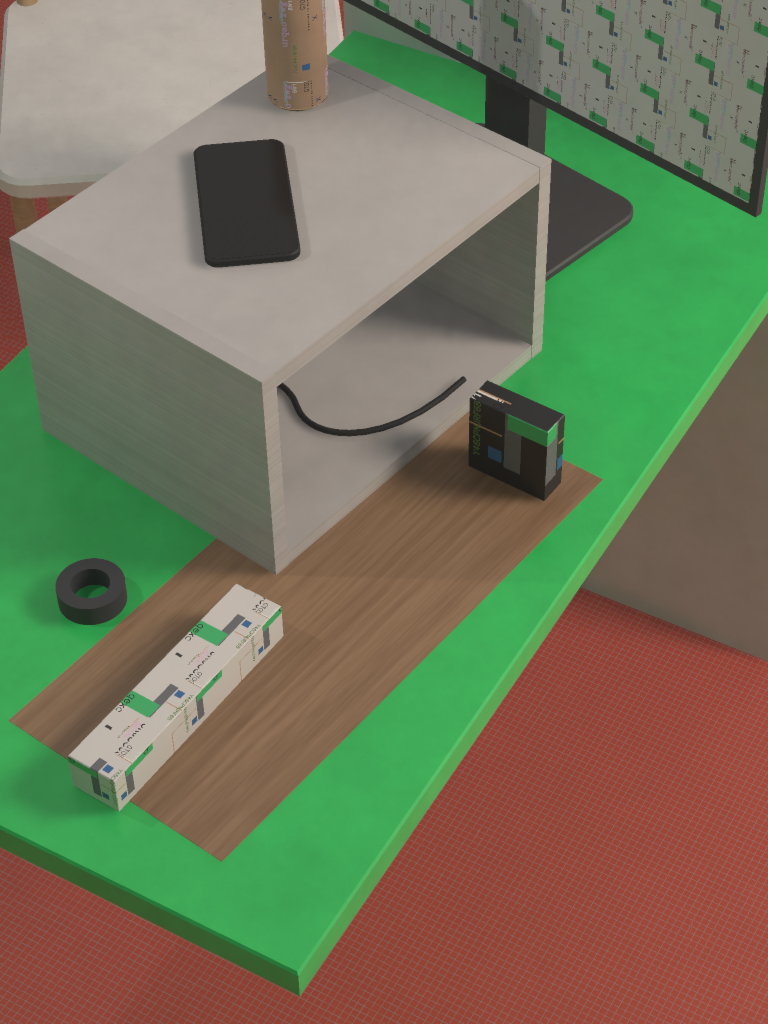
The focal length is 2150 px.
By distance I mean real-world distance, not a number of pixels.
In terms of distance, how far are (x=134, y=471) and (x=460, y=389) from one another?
29.5cm

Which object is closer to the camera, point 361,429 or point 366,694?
point 366,694

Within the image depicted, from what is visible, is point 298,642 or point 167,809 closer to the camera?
point 167,809

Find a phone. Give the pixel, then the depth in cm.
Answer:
(245, 203), 174.0 cm

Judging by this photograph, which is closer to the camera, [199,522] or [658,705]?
[199,522]

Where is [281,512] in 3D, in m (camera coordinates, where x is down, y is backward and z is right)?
(0.000, -1.709, -0.082)

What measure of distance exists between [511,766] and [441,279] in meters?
0.764

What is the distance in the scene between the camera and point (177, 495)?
5.845ft

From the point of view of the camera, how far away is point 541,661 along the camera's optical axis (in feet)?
8.615

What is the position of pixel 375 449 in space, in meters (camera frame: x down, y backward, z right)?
(-0.053, -1.828, -0.007)

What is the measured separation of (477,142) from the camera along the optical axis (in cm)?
180.8

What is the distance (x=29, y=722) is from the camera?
1.644 m

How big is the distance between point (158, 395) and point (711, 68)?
0.533 metres

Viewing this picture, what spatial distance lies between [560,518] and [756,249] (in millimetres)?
410

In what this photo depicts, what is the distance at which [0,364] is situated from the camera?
3.027 metres

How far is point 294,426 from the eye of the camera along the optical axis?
185.0 cm

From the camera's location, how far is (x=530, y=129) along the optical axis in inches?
79.09

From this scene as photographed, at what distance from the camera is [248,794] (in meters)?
1.593
